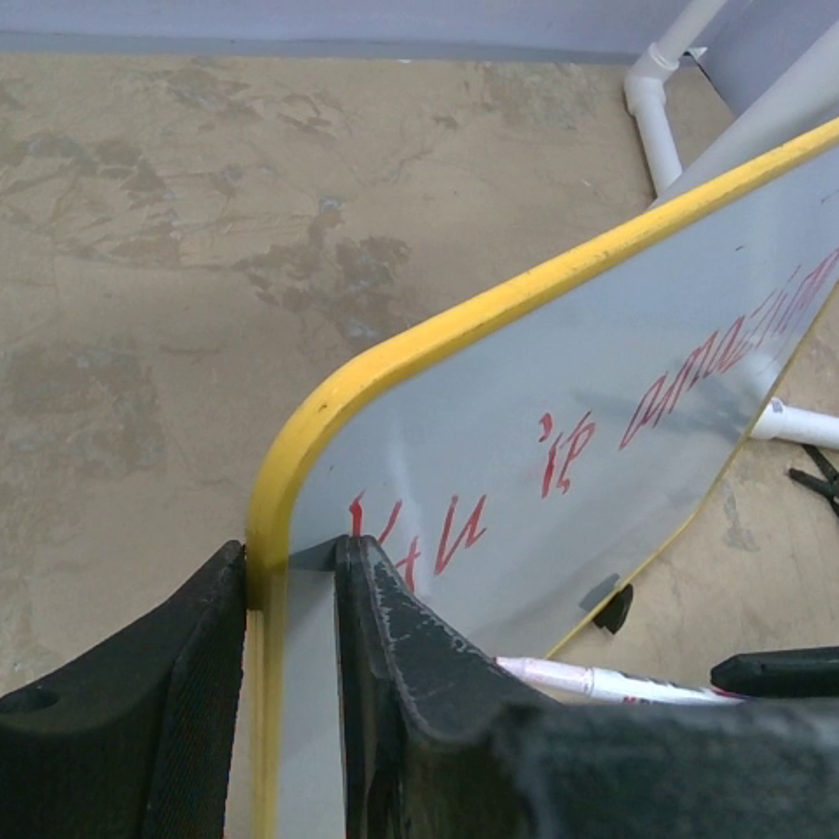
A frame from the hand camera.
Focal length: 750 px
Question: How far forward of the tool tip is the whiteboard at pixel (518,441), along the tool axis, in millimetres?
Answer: About 40 mm.

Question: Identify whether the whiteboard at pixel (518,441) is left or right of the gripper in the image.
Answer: Right.

